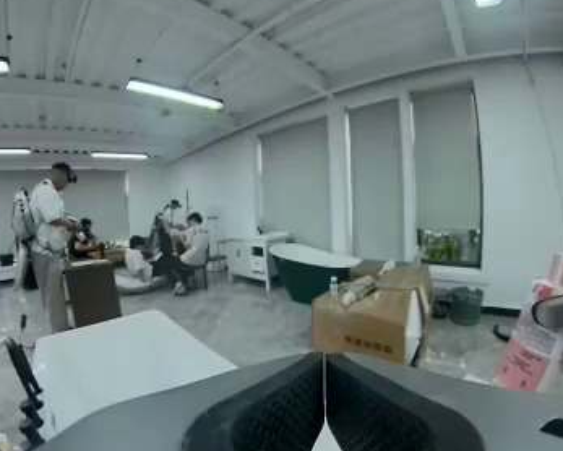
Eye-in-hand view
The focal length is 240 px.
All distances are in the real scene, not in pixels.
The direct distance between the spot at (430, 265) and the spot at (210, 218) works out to 13.1 ft.
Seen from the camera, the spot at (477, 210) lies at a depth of 7.1 ft.
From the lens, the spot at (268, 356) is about 6.0 ft away.
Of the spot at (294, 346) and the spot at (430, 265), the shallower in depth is the spot at (294, 346).
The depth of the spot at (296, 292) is 9.8 ft.
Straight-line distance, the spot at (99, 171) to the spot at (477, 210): 22.8 ft.
